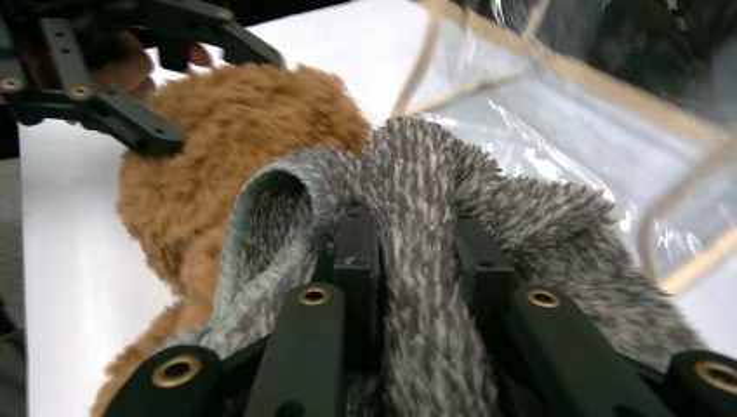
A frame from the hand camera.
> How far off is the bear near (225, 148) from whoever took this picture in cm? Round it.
The bear near (225, 148) sits about 16 cm away.
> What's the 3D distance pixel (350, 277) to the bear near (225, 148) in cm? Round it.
12 cm
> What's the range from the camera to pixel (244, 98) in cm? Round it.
It's about 18 cm away.
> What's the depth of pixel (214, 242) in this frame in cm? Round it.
Roughly 15 cm.
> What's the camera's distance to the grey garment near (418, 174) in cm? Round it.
Approximately 10 cm.
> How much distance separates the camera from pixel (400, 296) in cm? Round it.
Around 7 cm.
